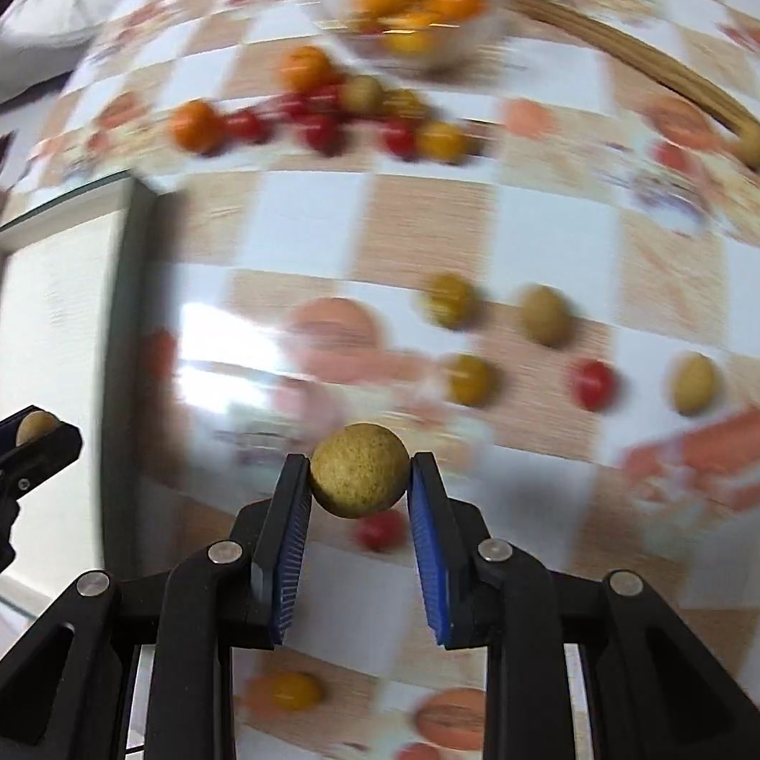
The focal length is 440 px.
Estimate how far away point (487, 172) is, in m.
0.208
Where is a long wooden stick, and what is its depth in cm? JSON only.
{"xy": [613, 42], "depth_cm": 19.2}
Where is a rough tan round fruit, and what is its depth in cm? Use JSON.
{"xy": [361, 468], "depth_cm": 10.7}
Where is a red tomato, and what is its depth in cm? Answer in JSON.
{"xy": [593, 380], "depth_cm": 16.2}
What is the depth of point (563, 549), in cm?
16.7
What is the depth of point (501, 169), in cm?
20.6
